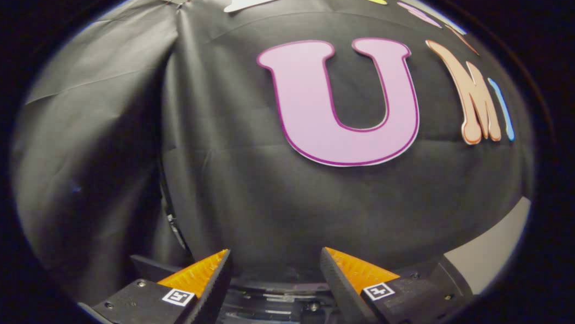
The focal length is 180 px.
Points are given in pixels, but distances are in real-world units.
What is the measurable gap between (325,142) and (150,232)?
0.399 m

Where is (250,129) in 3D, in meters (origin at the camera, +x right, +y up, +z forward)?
(-0.068, 0.071, 0.325)

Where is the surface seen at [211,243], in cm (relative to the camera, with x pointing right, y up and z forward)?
(-16.6, -20.3, 32.7)

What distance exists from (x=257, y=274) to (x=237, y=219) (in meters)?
0.188

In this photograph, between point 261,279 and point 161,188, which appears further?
point 261,279

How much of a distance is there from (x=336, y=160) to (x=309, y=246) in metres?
0.213

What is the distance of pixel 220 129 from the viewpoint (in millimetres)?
321

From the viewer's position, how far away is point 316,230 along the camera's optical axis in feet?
1.093

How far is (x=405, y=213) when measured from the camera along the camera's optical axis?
300mm

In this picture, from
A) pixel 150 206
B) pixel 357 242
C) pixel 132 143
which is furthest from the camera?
pixel 357 242

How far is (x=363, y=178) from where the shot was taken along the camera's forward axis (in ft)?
1.013

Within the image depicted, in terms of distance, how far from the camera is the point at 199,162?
0.318 metres

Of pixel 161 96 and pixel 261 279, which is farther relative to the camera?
pixel 261 279

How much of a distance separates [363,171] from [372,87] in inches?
7.08

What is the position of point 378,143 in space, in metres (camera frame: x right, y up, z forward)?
(0.162, 0.041, 0.290)

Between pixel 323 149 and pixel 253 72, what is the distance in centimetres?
21.9

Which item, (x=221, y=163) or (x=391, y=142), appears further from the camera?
(x=221, y=163)

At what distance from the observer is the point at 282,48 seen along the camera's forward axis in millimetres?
288

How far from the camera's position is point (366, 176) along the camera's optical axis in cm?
30.7

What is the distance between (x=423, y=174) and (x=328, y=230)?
238mm

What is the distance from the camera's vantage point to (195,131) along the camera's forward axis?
311 mm

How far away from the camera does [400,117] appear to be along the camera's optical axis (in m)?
0.270

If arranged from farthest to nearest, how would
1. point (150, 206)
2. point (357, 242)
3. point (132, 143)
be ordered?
point (357, 242) > point (150, 206) > point (132, 143)
